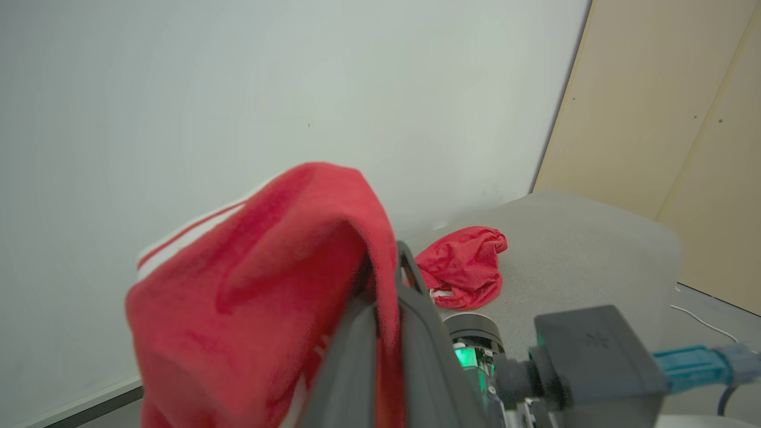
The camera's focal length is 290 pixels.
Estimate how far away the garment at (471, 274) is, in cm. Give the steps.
Real size ≈ 16.1 cm
Edges: (453, 232), (484, 304)
Apparent size = √((484 - 453)² + (304 - 232)²) = 78 px
Depth = focal length · real size / apparent size = 290 · 16.1 / 78 = 59.9 cm
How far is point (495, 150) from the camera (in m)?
1.284
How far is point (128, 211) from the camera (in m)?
0.519
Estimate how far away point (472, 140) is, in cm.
114.6
